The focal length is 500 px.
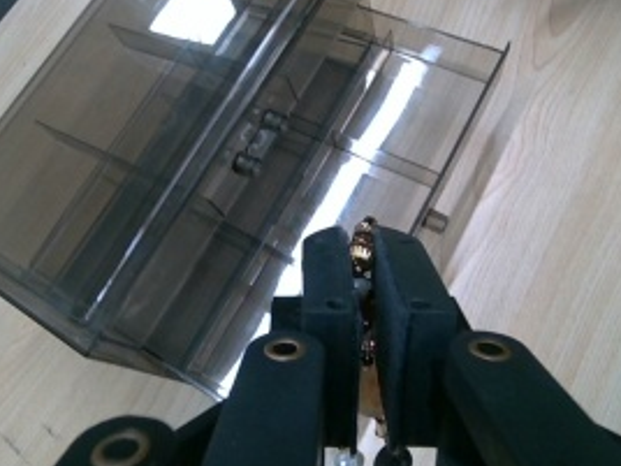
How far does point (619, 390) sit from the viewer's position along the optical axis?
0.781 feet

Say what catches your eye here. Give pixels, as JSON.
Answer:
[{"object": "smoky see-through drawer box", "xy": [161, 149]}]

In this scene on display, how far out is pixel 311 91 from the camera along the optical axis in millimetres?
279

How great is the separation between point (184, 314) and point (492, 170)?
192 millimetres

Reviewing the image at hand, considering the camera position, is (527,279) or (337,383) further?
(527,279)

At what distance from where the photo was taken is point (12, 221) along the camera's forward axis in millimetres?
267

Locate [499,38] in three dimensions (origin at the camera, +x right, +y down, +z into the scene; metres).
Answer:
(0.124, -0.128, 0.332)

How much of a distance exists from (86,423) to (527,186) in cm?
29.2

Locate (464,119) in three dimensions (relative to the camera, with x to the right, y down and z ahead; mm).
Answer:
(96, -71, 315)

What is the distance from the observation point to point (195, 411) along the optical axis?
11.08 inches

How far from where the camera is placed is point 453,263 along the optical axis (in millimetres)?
281

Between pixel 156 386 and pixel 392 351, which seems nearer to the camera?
pixel 392 351

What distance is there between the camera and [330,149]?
0.320 metres

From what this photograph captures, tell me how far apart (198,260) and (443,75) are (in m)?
0.204

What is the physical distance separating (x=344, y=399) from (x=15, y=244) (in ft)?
0.765

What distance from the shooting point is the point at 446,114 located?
12.54 inches

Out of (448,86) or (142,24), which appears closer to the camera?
(142,24)

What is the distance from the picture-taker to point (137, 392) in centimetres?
29.4
